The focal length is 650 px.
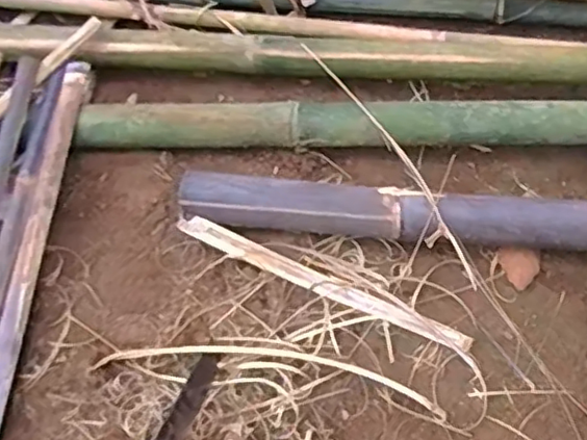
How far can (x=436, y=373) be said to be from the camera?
81.1cm

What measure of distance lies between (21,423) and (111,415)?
0.109m

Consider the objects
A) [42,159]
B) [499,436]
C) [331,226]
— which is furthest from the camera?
[42,159]

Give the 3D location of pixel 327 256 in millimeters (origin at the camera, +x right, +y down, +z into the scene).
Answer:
(51, 50, 905)

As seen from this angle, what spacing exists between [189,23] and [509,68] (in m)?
0.520

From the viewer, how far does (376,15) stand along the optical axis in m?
1.061

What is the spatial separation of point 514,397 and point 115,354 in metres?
0.503

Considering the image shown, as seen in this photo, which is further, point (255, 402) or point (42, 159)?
point (42, 159)

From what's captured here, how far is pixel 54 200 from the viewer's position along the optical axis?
3.238 ft

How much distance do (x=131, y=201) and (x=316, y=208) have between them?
11.34 inches

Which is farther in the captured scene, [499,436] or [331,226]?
[331,226]

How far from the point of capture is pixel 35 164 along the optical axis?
1011 millimetres

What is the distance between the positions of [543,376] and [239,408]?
0.382m

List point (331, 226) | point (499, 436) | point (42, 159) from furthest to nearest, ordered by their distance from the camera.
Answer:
point (42, 159), point (331, 226), point (499, 436)

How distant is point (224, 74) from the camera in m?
1.081

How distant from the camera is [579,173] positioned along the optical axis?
0.893m

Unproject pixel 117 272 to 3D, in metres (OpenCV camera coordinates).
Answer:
(-0.227, 0.071, 0.967)

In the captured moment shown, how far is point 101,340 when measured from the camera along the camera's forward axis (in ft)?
2.981

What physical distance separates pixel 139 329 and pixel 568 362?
1.823ft

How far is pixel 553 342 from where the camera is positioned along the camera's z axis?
31.76 inches

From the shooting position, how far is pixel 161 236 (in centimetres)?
97.1

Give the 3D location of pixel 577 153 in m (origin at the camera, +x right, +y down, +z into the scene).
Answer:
(0.417, -0.099, 0.896)
